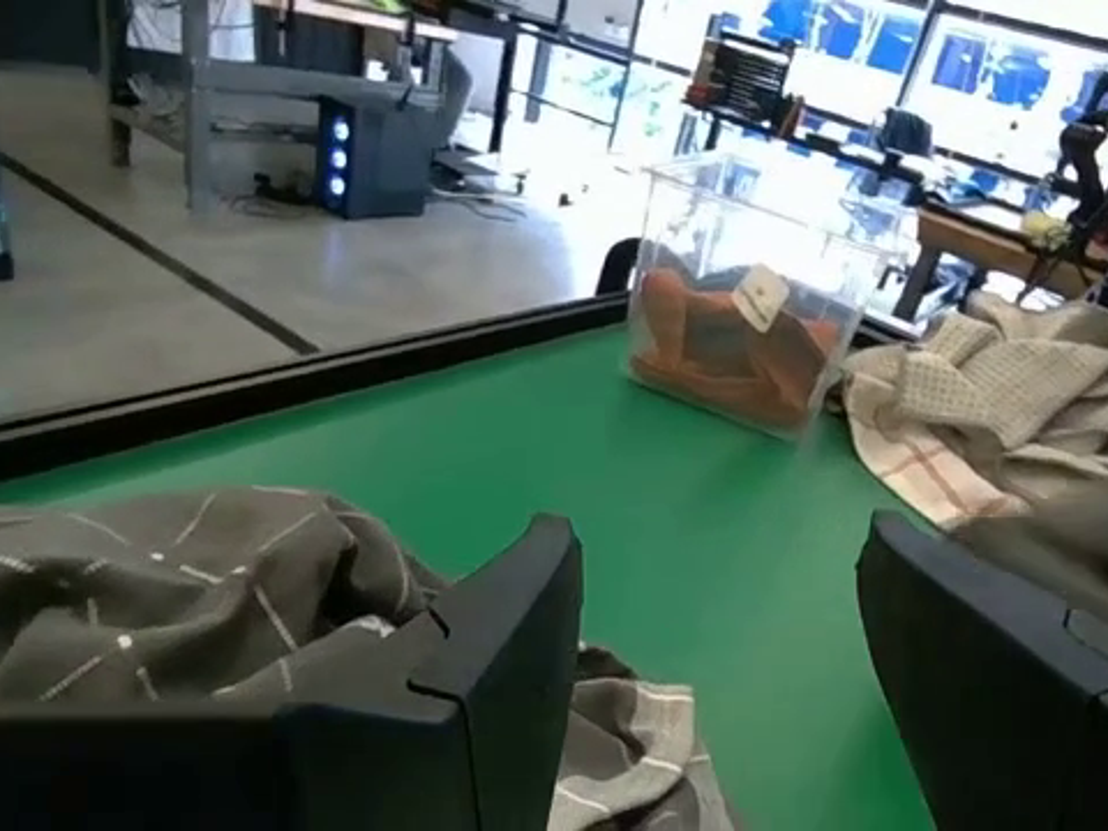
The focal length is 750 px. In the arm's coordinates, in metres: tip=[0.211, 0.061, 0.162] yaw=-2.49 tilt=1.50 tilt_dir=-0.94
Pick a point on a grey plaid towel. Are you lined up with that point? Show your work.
Grey plaid towel: at (95, 592)
Where the gripper would land if lowered vertically: below the picture
Offset right in the picture ≈ -0.125 m
Offset up in the picture ≈ 0.052 m
Picture right, in the arm's axes = (cos(yaw), sin(yaw)) = (cos(-2.49), sin(-2.49)) = (-0.795, -0.606)
Picture up, in the arm's axes = (-sin(yaw), cos(yaw)) = (0.606, -0.795)
Move = offset right × picture right + offset up × picture up = -0.125 × (-0.795, -0.606) + 0.052 × (0.606, -0.795) = (0.131, 0.034) m
Target = tip + move = (0.211, 0.061) + (0.131, 0.034) = (0.342, 0.095) m
Length of the move = √(0.131² + 0.034²) = 0.135 m
Lined up (within 0.02 m)? 0.135 ≥ 0.02, so no
